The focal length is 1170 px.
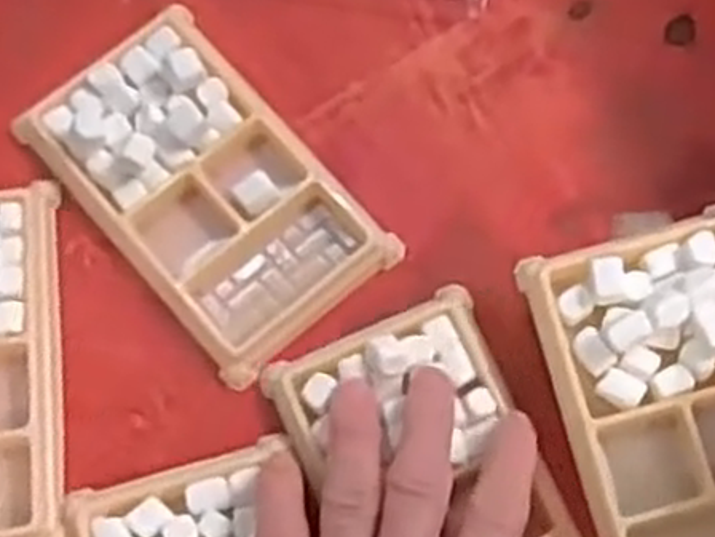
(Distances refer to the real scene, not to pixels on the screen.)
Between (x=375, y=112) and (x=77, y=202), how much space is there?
11.9cm

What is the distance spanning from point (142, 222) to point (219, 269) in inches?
1.37

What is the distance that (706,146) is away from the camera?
447mm

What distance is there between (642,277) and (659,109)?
0.090 metres

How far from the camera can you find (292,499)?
15.23 inches

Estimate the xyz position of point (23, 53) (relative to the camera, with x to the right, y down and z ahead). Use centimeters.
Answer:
(-13.0, -8.4, 47.8)

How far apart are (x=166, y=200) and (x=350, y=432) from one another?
0.119m

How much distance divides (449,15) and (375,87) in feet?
0.141

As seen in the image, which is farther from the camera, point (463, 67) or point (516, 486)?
point (463, 67)

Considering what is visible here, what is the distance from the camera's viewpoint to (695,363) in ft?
1.256

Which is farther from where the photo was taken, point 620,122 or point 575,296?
point 620,122

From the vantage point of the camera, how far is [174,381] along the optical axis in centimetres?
43.4

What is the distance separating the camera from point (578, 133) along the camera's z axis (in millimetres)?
453

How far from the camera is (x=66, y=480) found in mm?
420

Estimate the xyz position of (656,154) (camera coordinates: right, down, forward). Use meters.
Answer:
(0.117, -0.045, 0.448)

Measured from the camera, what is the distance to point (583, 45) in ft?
1.523

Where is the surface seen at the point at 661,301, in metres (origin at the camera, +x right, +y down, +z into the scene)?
(0.101, 0.011, 0.379)

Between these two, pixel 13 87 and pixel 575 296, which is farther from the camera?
pixel 13 87

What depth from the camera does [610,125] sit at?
453 millimetres

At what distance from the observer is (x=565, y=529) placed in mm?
396
